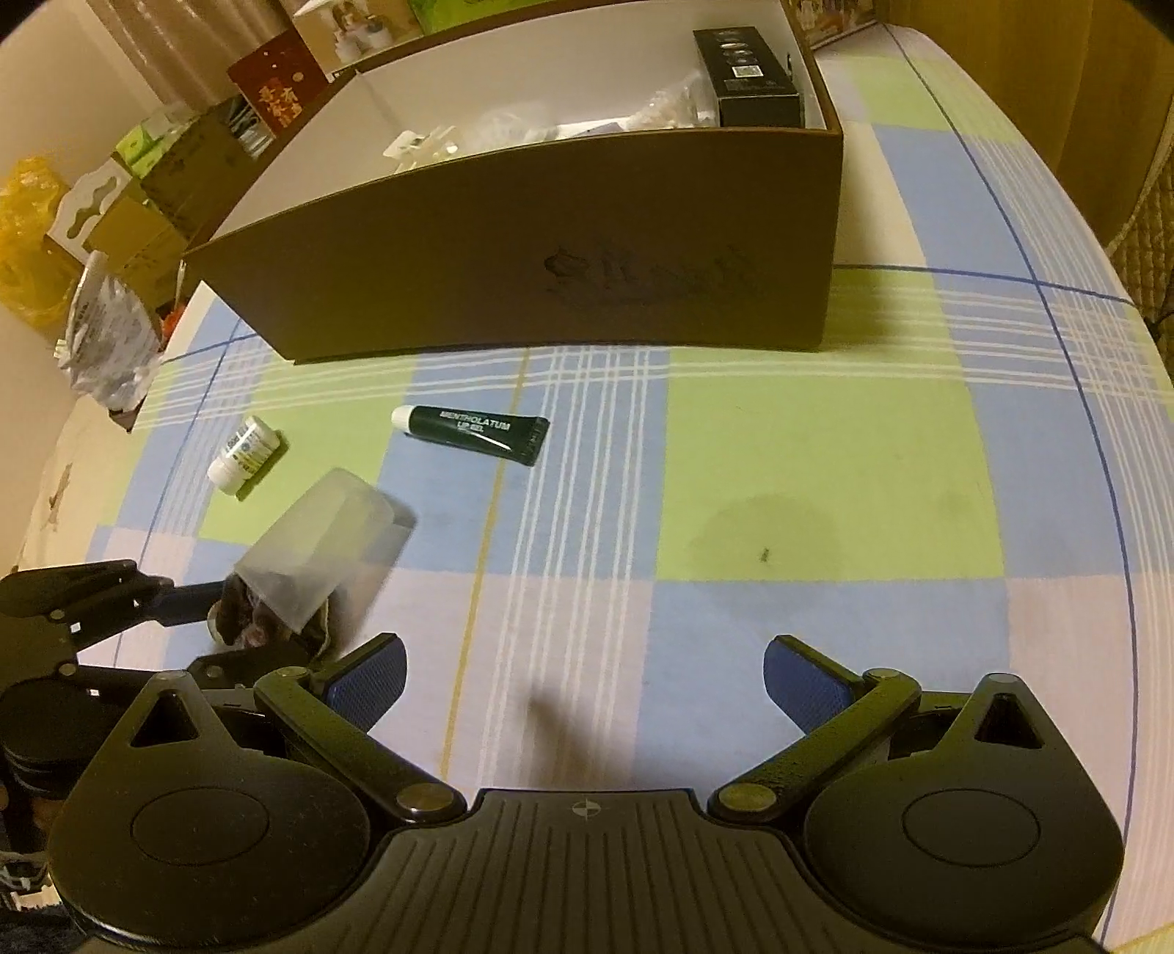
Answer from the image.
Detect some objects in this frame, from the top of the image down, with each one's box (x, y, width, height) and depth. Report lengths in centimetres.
- brown cardboard box: [188, 0, 655, 360]; 18.9 cm
- small black box: [694, 26, 110, 102]; 21.4 cm
- clear plastic bag: [621, 70, 95, 61]; 29.2 cm
- clear plastic bag: [465, 102, 93, 52]; 35.2 cm
- brown cardboard box: [141, 109, 115, 129]; 84.2 cm
- dark green ointment tube: [392, 405, 158, 61]; 25.0 cm
- small white bottle: [207, 415, 74, 80]; 28.2 cm

